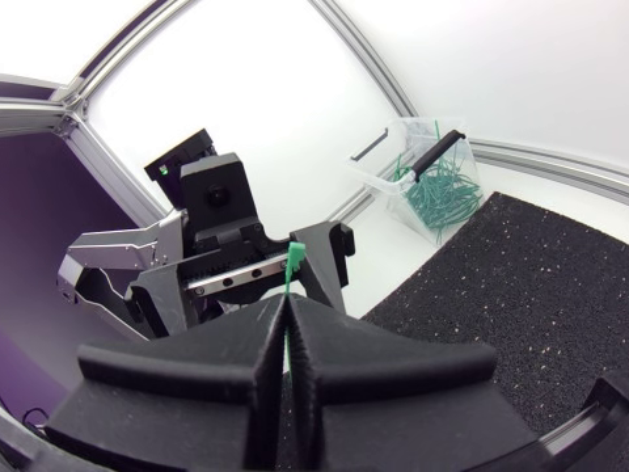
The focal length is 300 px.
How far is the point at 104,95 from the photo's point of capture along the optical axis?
58.8cm

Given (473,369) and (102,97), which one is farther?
(102,97)

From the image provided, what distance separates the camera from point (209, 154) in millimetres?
232

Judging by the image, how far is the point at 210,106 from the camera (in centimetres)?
67.9

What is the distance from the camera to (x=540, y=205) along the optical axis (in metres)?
0.405

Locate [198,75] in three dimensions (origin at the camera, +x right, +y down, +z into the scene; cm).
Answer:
(-29.2, -41.1, 64.1)

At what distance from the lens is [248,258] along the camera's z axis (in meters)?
0.194

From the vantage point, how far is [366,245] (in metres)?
0.695

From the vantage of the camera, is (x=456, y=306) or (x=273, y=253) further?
(x=456, y=306)

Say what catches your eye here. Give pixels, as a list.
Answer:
- transparent bin (434,173)

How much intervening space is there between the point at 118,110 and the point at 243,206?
70.2 cm

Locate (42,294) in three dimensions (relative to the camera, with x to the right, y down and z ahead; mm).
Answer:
(-1348, 321, 1006)

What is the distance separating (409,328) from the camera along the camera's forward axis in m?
0.426

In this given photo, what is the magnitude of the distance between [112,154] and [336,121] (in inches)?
24.34

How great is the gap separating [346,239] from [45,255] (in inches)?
66.95

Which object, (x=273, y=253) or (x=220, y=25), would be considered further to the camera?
(x=220, y=25)

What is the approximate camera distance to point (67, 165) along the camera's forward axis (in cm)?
141.8

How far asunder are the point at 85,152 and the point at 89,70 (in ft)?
0.755
